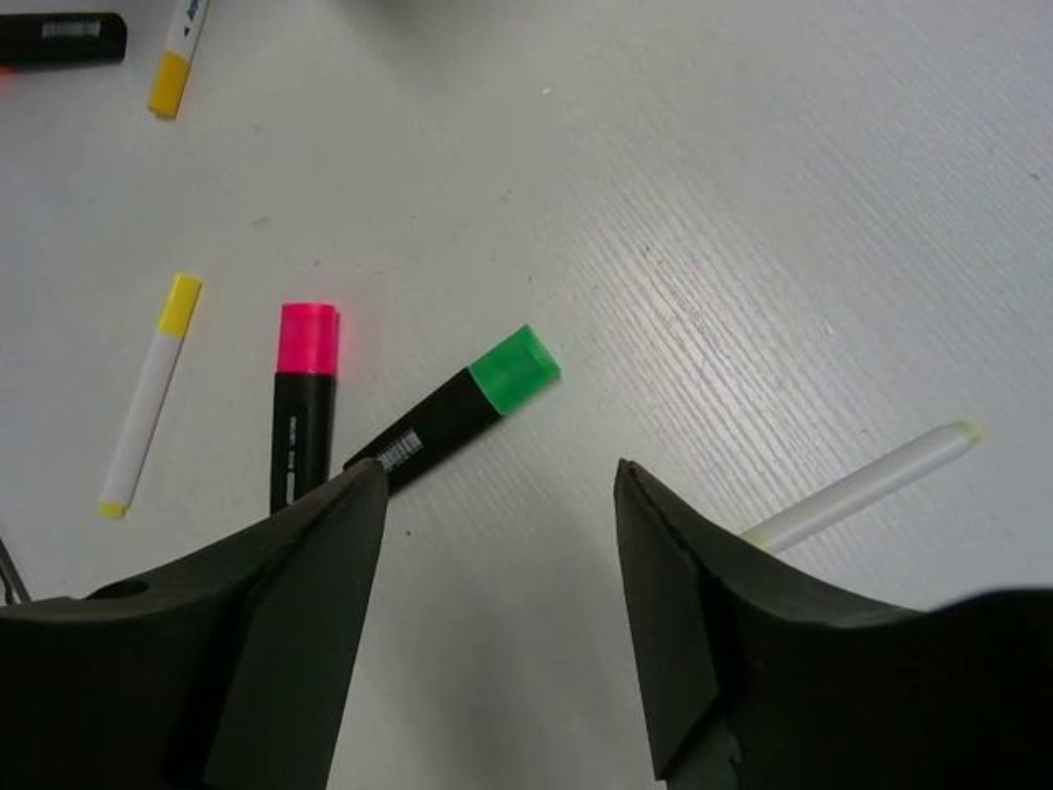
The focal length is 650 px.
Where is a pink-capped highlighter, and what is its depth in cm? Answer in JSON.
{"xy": [305, 379], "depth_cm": 28.9}
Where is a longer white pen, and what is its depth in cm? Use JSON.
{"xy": [129, 456], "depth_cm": 30.9}
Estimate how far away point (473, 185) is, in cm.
30.1
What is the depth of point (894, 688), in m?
0.04
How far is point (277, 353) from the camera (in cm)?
30.9
